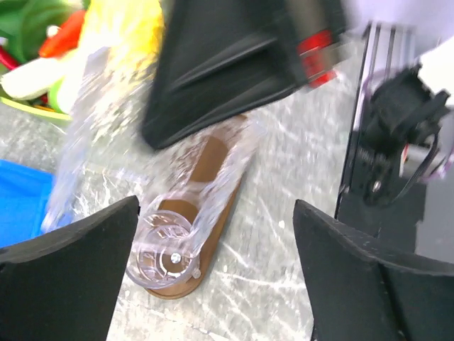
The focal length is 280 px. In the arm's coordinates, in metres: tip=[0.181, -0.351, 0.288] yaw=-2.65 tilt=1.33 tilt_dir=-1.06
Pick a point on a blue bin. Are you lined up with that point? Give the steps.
Blue bin: at (25, 187)
Spot straight below the gripper: (232, 268)
Gap right in the picture ~ -0.314 m
Gap up in the picture ~ 0.107 m
Picture right, in the arm's axes = (cos(yaw), sin(yaw)) = (cos(-2.65), sin(-2.65)) = (-0.882, -0.472)
Picture up, in the arm's axes = (-sin(yaw), cos(yaw)) = (0.472, -0.882)
Move = gap right * picture right + gap up * picture up = -0.314 * (-0.882, -0.472) + 0.107 * (0.472, -0.882) = (0.327, 0.054) m
New position = tip + move = (0.181, -0.351) + (0.327, 0.054) = (0.508, -0.297) m
Length of the move = sqrt(0.327**2 + 0.054**2) = 0.331 m
Lined up (within 0.02 m)? 0.331 >= 0.02, so no
